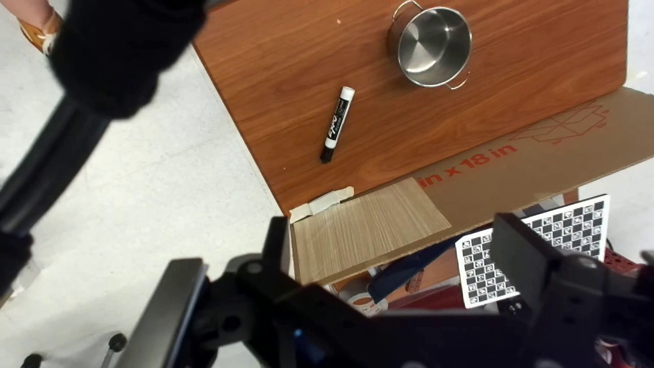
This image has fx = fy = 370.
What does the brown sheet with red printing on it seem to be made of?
Cardboard
point (482, 216) further than 0.6 feet from cam
Yep.
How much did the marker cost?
The photo can't show its price.
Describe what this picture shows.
A robot gripper's view looks down on a wood-grain tabletop holding a marker and a shiny metal pot with two handles, with a piece of cardboard along the table's edge, a black-and-white checkered board nearby and a pale floor to the left.
